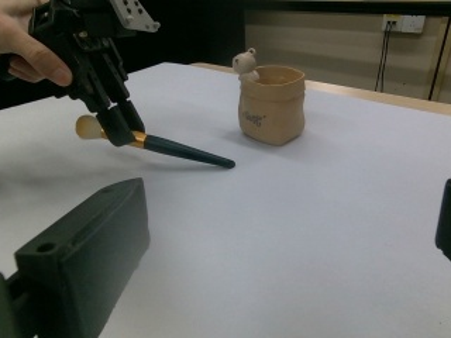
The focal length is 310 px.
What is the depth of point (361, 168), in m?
0.323
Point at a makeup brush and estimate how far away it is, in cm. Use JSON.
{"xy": [89, 130], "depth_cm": 31.1}
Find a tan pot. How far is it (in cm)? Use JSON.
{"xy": [272, 95], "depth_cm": 33.4}
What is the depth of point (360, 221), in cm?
25.6
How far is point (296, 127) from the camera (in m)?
0.369
